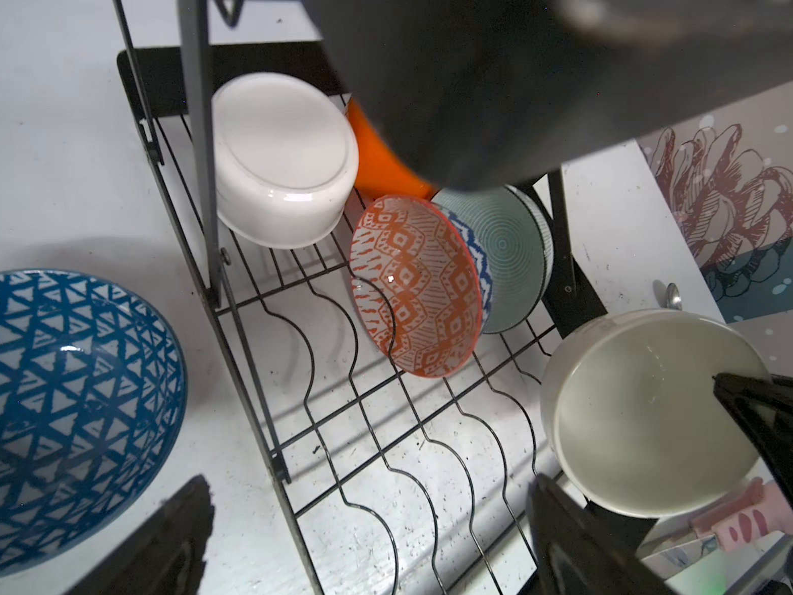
In the camera view, which horizontal direction from the teal bowl @ (525, 266) is the gripper in? Answer: left
To land on the orange-red patterned bowl @ (411, 257), should the dish rack @ (404, 461) move up or down on screen? Answer: up
which way sideways does the plain white bowl @ (286, 152) need to go in the picture to line up with the gripper? Answer: right
Left or right: which lateral move takes the gripper away from the blue triangle-patterned bowl @ (38, 385)? Answer: right
The blue triangle-patterned bowl @ (38, 385) stays where it is. Does the orange-red patterned bowl @ (411, 257) need to move up or down in the image to get there? Answer: down
The orange-red patterned bowl @ (411, 257) is fixed in place; which horizontal direction should the plain white bowl @ (286, 152) be shifted to reach it? Answer: right
